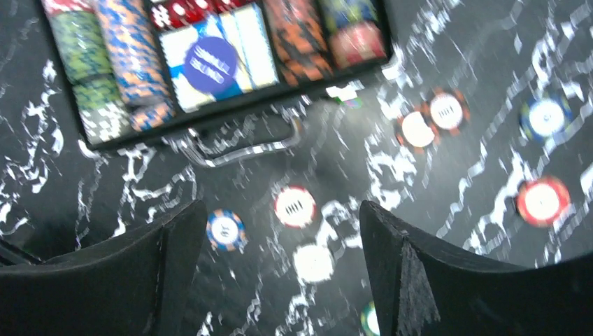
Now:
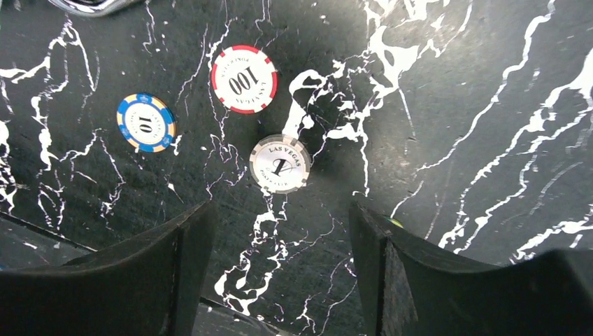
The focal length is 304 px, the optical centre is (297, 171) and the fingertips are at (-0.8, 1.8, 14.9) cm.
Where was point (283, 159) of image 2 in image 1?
[316, 260]
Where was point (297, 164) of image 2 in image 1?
[326, 263]
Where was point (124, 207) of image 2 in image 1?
[193, 290]
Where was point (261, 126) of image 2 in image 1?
[302, 236]
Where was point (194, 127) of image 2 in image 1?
[258, 235]
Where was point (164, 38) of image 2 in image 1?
[248, 181]
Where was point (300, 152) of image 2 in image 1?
[328, 256]
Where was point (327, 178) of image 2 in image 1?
[345, 275]
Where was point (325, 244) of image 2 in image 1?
[342, 325]
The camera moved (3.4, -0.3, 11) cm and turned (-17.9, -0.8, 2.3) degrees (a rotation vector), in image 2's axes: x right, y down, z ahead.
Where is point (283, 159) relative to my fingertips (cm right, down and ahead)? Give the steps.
Match in image 1: (316, 260)
Lens distortion: small
With the camera's turn undone = (316, 260) rotated by (17.9, 0.8, -2.3) degrees = (321, 162)
Shift in x = 321 - 283 = 38 px
Pixels from centre = 321 - 297 = 24 px
Depth = (focal length × move right - pixels from centre × move ahead) / shift = (304 × 3.4 - 24 × 11) / 38 = (1033.6 - 264) / 38 = 769.6 / 38 = 20.3 cm
Right of the camera = (x - centre x) × depth / focal length = (283 - 297) × 20.3 / 304 = -0.9 cm
Down from the camera = (y - centre y) × depth / focal length = (159 - 171) × 20.3 / 304 = -0.8 cm
Offset = (right, down, depth) - fingertips = (-0.9, -0.8, 20.3) - (-0.8, 1.8, 14.9) = (-0.1, -2.6, 5.4) cm
Between the fingers? no
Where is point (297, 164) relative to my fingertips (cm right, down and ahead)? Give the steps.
Match in image 1: (326, 263)
Lens distortion: small
With the camera's turn undone = (326, 263) rotated by (17.9, 0.8, -2.3) degrees = (331, 164)
Shift in x = 331 - 297 = 34 px
Pixels from centre = 331 - 297 = 34 px
Depth = (focal length × move right - pixels from centre × move ahead) / shift = (304 × 3.4 - 34 × 11) / 34 = (1033.6 - 374) / 34 = 659.6 / 34 = 19.4 cm
Right of the camera = (x - centre x) × depth / focal length = (297 - 297) × 19.4 / 304 = 0.0 cm
Down from the camera = (y - centre y) × depth / focal length = (164 - 171) × 19.4 / 304 = -0.4 cm
Offset = (right, down, depth) - fingertips = (0.0, -0.4, 19.4) - (-0.8, 1.8, 14.9) = (0.8, -2.2, 4.5) cm
Between the fingers? no
